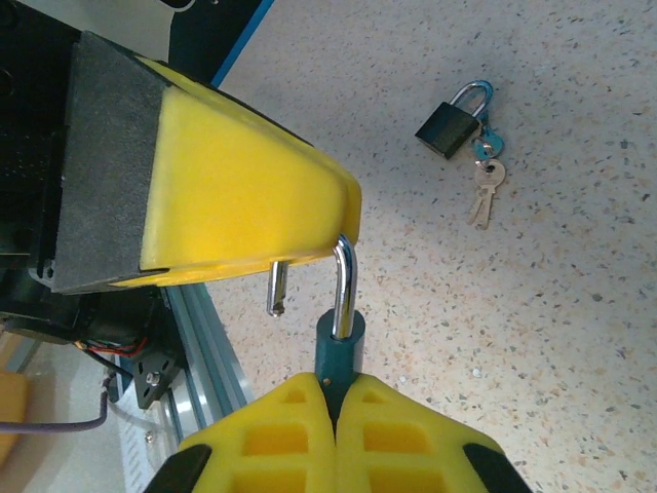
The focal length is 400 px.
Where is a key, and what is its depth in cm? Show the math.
Location: (489, 177)
Endpoints: (473, 223), (495, 159)
Span in the image = sqrt((495 - 473)^2 + (223 - 159)^2) = 68 px
Physical span ≈ 3.8 cm
Depth = focal length * physical span / span in the image = 400 * 3.8 / 68 = 22.4 cm
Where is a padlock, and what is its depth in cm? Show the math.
Location: (450, 125)
Endpoints: (431, 148), (487, 82)
Span in the image = sqrt((487 - 431)^2 + (148 - 82)^2) = 87 px
Physical span ≈ 5.1 cm
Depth = focal length * physical span / span in the image = 400 * 5.1 / 87 = 23.4 cm
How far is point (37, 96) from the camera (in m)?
0.095
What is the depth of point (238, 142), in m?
0.075
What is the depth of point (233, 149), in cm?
7.5
